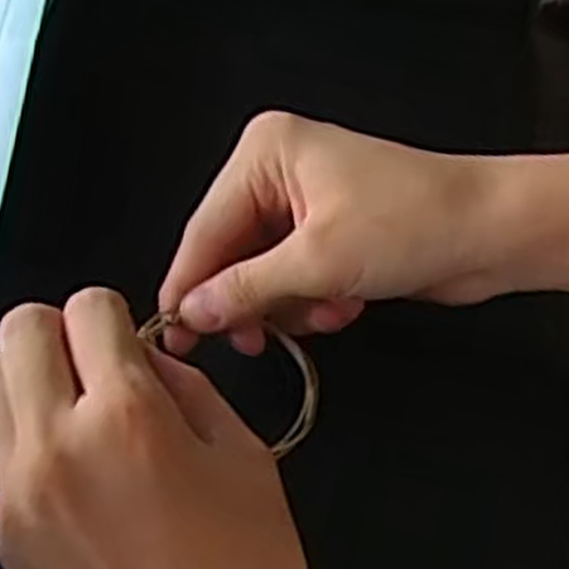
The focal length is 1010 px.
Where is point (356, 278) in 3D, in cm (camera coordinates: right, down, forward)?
(2.4, -0.2, 33.2)

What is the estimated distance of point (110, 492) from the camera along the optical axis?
0.258 m

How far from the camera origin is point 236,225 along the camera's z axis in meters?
0.358

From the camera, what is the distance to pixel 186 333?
0.359 m

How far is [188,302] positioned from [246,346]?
0.086 ft

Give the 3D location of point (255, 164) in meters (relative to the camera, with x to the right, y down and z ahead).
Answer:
(-0.010, -0.042, 0.356)

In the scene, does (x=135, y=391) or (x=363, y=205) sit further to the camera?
(x=363, y=205)

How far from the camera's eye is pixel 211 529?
26.5 cm

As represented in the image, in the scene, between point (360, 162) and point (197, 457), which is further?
point (360, 162)

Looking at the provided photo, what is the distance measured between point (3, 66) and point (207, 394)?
18.1 cm

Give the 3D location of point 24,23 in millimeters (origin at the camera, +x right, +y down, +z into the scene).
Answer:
(-111, -112, 437)

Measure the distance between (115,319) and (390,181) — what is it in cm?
10.6

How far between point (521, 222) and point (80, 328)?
0.148 metres

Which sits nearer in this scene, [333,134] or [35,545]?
[35,545]

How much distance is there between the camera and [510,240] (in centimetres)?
33.6

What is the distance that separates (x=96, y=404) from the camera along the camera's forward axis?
0.262 m

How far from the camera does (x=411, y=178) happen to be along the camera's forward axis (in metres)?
0.336

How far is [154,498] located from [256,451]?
51 mm

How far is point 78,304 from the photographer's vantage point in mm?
291

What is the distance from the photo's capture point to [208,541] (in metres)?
0.263

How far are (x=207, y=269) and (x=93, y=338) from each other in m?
0.084
